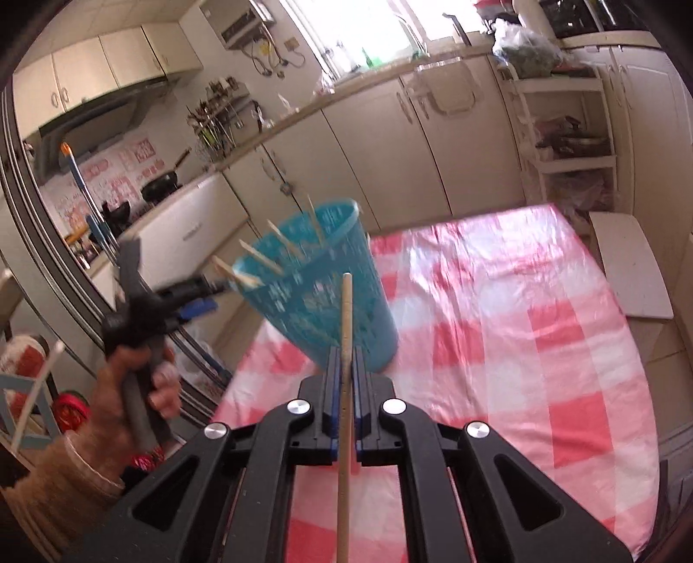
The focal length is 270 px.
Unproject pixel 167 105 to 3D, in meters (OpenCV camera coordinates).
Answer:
(-1.400, -1.450, 1.347)

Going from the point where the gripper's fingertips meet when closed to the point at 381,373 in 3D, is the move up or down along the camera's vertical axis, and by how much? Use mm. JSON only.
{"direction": "down", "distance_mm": 52}

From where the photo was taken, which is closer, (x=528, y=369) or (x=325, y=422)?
(x=325, y=422)

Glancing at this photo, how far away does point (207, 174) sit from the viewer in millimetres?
1226

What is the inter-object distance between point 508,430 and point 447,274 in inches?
8.63

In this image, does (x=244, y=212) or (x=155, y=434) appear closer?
(x=155, y=434)

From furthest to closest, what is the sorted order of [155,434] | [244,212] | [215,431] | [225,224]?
[244,212]
[225,224]
[155,434]
[215,431]

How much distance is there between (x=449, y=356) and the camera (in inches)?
9.67

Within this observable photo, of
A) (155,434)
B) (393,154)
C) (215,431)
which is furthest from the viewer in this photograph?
(393,154)

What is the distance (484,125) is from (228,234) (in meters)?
1.344

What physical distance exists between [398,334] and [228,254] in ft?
4.231

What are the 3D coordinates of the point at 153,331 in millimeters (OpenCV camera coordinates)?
(-175, 38, 195)

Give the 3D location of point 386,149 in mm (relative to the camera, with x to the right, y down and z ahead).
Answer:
(170, -593, 1005)

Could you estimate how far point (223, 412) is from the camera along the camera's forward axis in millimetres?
313

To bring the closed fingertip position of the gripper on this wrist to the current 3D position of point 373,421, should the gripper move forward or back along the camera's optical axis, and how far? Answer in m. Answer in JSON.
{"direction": "back", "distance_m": 0.052}

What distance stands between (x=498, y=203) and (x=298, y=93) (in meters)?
1.339

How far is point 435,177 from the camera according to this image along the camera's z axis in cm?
102.3

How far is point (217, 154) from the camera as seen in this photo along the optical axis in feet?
5.283

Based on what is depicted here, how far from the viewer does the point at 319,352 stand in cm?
24.3

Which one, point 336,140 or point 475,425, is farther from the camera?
point 336,140

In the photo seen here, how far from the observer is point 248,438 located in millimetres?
71

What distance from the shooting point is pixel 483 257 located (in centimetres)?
32.7

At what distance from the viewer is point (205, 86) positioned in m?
1.322

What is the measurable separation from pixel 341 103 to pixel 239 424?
114.0 cm

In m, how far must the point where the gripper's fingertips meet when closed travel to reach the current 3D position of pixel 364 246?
0.109

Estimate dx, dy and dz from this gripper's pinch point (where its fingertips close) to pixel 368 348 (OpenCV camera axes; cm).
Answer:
(2.0, 1.9, 11.9)

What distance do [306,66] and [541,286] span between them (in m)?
1.724
